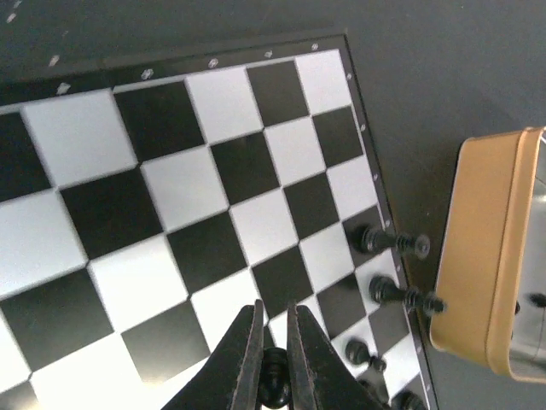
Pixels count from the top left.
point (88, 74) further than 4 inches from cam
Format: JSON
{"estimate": true}
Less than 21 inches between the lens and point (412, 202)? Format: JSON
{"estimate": true}
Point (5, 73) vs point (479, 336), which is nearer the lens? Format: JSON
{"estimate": "point (5, 73)"}
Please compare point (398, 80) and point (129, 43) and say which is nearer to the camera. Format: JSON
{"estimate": "point (129, 43)"}
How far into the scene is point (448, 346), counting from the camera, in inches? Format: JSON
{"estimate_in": 9.8}
